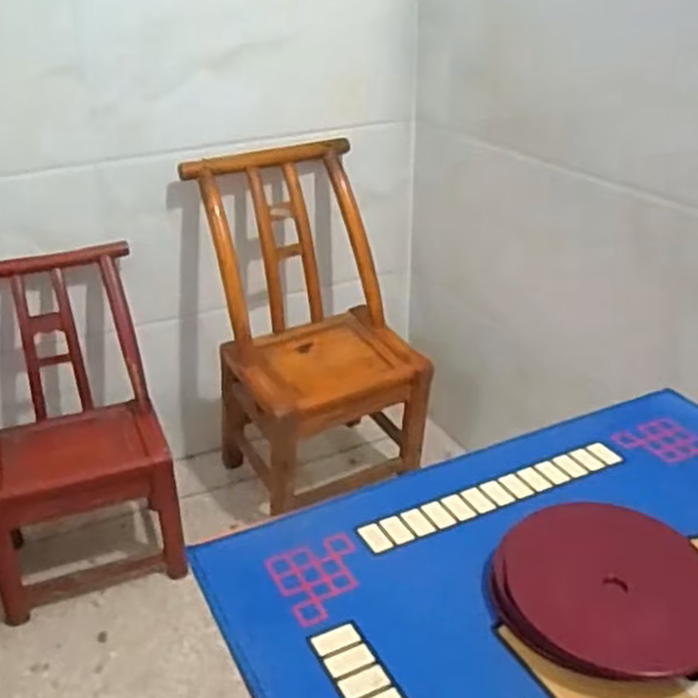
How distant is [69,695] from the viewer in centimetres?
140.6

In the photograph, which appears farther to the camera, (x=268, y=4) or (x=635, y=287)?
(x=268, y=4)

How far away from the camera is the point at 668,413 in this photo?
1043 mm

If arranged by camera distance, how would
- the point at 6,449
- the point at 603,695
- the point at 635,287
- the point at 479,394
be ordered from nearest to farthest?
the point at 603,695 → the point at 635,287 → the point at 6,449 → the point at 479,394

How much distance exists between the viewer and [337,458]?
6.595 feet

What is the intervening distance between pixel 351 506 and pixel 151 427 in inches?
35.62

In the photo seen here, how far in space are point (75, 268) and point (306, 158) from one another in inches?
22.97

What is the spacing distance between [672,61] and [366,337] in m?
0.867

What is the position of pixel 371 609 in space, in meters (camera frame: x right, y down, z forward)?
(0.020, 0.242, 0.739)

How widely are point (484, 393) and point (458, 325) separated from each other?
185 mm

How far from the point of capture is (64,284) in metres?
1.631

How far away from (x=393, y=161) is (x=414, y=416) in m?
0.624

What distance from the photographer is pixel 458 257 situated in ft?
6.490

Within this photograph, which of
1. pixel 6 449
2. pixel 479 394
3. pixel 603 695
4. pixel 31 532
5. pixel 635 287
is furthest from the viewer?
pixel 479 394

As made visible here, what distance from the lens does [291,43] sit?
5.525 feet

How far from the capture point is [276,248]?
1785 millimetres

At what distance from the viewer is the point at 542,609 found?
715 mm

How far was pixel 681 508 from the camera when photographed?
85.4 centimetres

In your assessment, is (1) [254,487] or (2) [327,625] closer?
(2) [327,625]

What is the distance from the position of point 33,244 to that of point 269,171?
53.8 centimetres

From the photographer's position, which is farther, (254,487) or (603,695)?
(254,487)

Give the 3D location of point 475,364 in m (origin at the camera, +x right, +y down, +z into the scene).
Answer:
(0.318, 0.037, 2.012)

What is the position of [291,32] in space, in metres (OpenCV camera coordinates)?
(-0.127, -0.692, 1.675)
